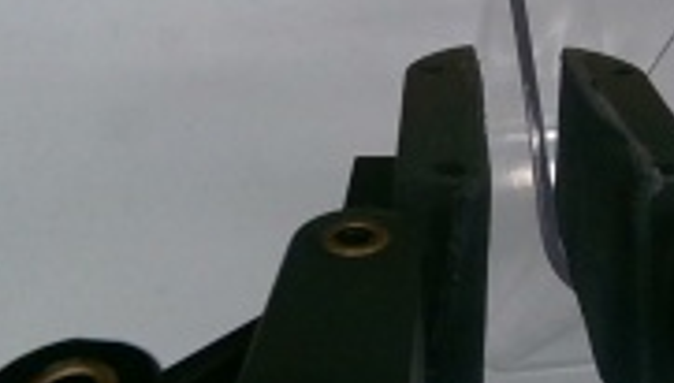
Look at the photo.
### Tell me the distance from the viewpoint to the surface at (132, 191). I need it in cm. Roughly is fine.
approx. 21 centimeters

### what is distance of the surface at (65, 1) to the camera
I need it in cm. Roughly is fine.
approx. 23 centimeters

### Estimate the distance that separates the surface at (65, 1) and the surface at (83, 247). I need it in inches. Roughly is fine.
approx. 3 inches

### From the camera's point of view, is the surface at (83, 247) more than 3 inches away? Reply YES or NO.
YES

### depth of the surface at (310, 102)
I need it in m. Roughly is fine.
approx. 0.21 meters

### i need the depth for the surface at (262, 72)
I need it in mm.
approx. 216 millimeters

